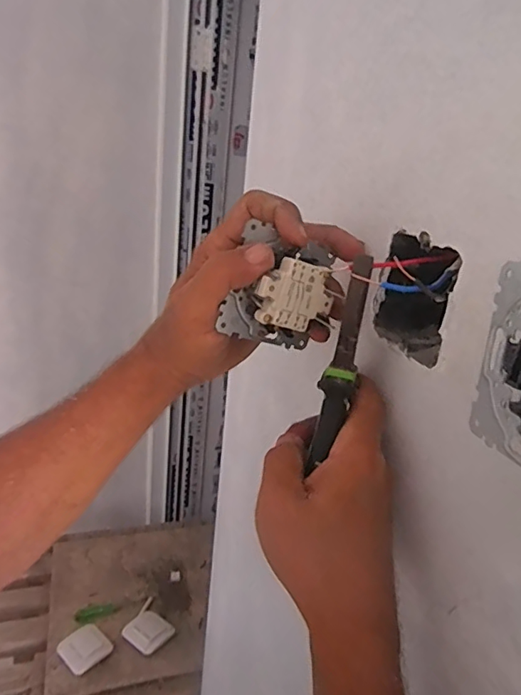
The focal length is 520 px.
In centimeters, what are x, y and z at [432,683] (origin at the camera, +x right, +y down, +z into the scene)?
(9.3, 18.1, 27.9)

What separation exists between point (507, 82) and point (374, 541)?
22.1 centimetres

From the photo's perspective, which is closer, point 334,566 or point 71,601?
point 334,566

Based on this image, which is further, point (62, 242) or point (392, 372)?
point (62, 242)

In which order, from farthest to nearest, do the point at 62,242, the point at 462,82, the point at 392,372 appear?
the point at 62,242 → the point at 392,372 → the point at 462,82

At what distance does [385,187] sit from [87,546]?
3.998 feet

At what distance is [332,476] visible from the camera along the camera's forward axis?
27.0cm

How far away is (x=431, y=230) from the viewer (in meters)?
0.275

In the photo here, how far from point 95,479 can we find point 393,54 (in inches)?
12.89

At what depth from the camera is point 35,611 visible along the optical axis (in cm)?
108.4

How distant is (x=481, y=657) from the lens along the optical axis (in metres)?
0.247

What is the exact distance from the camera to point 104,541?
4.198 feet

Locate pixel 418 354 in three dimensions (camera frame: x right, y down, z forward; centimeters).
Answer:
(9.2, 0.4, 30.1)

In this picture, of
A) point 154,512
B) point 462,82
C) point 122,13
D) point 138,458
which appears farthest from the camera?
point 138,458

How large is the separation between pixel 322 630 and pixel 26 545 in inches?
8.07

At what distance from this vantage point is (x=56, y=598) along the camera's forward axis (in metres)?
1.117

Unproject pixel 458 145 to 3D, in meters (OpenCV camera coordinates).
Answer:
(0.096, -0.098, 0.253)

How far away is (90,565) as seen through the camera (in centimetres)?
121.0

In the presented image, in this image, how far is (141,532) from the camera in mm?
1306

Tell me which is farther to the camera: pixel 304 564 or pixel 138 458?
pixel 138 458

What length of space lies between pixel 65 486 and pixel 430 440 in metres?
0.233

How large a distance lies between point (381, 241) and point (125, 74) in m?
0.988

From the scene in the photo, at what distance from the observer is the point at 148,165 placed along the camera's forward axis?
1.151 meters
